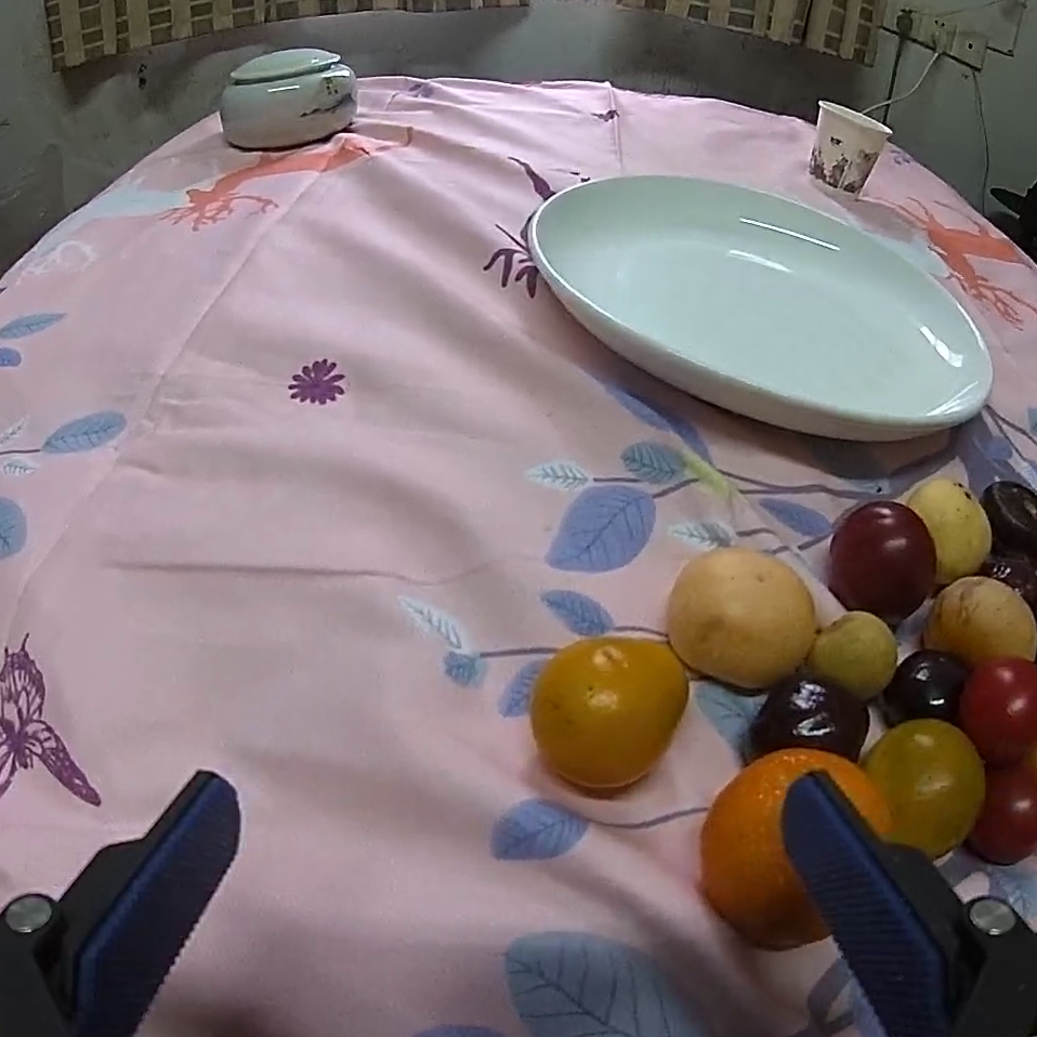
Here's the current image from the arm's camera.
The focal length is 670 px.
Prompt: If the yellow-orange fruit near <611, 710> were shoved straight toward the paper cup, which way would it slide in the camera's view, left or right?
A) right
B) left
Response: A

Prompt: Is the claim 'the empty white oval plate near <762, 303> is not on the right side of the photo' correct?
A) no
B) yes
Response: A

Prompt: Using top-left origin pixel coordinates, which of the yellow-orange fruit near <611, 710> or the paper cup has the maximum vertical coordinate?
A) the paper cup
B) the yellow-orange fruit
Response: B

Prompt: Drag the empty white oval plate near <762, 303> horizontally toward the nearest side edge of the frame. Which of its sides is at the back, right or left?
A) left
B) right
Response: A

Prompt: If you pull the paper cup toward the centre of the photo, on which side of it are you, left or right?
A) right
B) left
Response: B

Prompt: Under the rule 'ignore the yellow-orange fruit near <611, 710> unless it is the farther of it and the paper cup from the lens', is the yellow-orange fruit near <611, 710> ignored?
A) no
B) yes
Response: B

